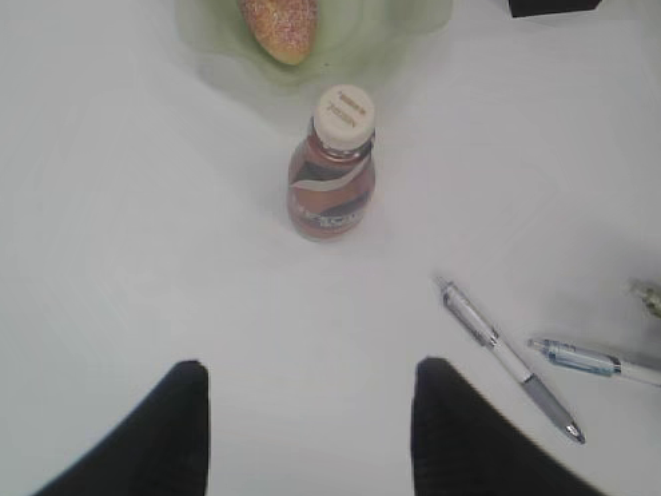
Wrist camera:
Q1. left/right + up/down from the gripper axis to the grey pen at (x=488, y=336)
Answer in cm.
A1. Right: 12.8 cm; down: 16.1 cm.

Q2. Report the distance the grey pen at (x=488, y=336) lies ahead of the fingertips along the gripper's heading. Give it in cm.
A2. Roughly 30.7 cm.

